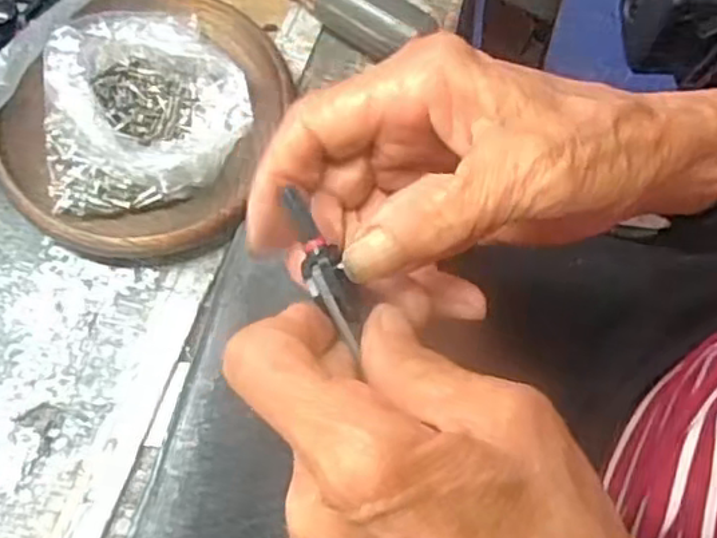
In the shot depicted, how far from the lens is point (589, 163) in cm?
21.3

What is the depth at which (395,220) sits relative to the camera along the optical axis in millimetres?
207

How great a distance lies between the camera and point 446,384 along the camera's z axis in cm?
19.6

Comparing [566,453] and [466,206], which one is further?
[466,206]

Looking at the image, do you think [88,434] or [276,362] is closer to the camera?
[276,362]

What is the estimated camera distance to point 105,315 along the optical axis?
0.277 meters

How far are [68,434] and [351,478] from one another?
0.464ft

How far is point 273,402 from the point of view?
0.175m

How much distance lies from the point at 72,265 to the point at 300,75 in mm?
120

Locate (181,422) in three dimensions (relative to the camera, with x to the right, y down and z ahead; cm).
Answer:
(-5.8, 5.0, 25.4)

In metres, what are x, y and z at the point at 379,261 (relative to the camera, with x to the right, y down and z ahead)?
(0.005, -0.002, 0.209)

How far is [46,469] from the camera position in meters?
0.257

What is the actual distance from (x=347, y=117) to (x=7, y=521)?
0.171m

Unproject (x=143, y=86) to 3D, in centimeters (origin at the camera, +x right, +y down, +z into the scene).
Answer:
(-8.4, -7.2, 30.1)

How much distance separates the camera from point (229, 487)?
249mm

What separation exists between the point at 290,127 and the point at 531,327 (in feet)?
0.685

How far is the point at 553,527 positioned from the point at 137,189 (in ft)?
0.609

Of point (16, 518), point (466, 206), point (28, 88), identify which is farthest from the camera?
point (28, 88)

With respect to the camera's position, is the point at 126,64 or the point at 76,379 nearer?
the point at 76,379

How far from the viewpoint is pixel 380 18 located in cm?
31.3

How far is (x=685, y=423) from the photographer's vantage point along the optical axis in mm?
324

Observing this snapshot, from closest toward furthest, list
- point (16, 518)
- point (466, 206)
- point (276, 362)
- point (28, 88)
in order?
point (276, 362) → point (466, 206) → point (16, 518) → point (28, 88)

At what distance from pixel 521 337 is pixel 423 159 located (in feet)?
0.578
